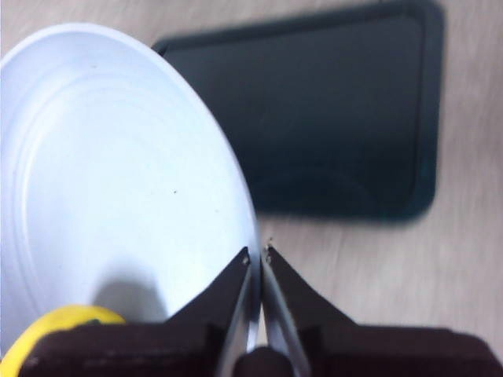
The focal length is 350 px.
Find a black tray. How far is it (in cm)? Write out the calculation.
Pixel: (322, 101)
Edge pixels: (295, 18), (329, 215)
Span in pixels = √((329 − 295)² + (215 − 18)²) = 200 px
Physical span ≈ 16.5 cm
Depth = focal length × physical span / span in pixels = 350 × 16.5 / 200 = 28.9 cm
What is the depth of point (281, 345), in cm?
9.2
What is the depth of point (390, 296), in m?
0.245
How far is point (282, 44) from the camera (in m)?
0.298
